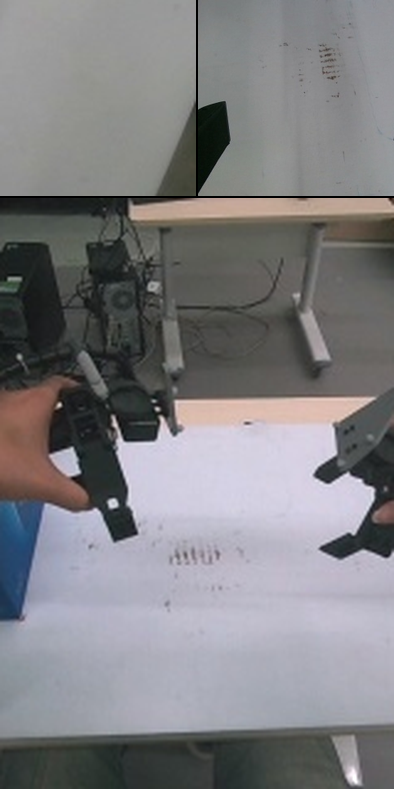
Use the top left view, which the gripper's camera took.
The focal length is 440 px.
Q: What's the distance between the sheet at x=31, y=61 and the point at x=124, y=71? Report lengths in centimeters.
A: ~7.0 centimeters
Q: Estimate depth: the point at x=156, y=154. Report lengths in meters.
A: ~0.359 meters
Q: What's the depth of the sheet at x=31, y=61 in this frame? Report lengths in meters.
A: ~0.321 meters
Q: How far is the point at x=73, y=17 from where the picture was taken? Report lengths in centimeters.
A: ~32.0 centimeters
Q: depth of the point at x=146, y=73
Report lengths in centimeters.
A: ~34.2 centimeters
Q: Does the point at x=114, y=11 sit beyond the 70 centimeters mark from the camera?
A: no
